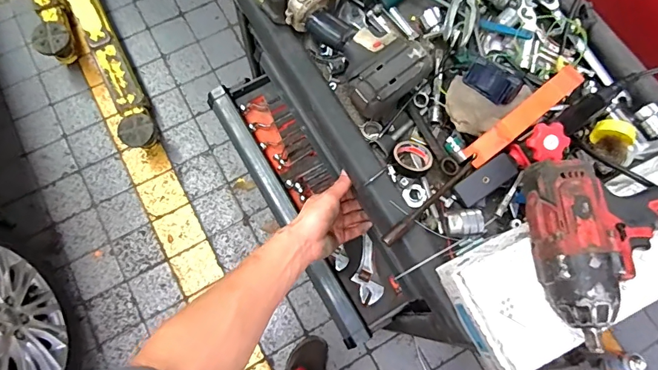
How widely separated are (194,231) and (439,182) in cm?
115.2

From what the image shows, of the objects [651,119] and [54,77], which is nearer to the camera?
[651,119]

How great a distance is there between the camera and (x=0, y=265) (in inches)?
47.32

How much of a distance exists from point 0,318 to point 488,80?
130.3 cm

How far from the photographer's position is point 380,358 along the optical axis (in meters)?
1.410

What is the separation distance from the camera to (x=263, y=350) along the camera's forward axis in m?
1.419

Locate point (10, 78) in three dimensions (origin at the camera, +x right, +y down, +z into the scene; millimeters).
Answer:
(-1307, -436, 1725)

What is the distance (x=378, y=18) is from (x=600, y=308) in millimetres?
498

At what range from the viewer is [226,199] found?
5.129 ft

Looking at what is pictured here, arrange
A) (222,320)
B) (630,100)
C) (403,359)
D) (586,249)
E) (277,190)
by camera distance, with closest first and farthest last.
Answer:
(586,249), (222,320), (630,100), (277,190), (403,359)

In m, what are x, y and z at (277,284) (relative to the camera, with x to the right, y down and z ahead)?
(-0.064, 0.125, 0.528)

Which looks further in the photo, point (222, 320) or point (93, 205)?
point (93, 205)

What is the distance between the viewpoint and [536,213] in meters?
0.450

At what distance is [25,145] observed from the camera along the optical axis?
1.656 meters

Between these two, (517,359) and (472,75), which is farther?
(472,75)

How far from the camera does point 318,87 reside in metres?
0.608

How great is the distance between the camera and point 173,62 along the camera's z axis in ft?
5.685

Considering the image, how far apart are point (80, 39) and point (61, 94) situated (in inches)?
9.37

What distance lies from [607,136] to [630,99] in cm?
9.8

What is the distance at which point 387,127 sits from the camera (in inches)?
23.61

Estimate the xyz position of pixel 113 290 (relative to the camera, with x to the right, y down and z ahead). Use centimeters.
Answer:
(-75.0, 36.7, 146.2)

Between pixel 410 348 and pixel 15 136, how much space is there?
68.39 inches

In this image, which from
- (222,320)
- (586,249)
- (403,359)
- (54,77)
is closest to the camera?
(586,249)
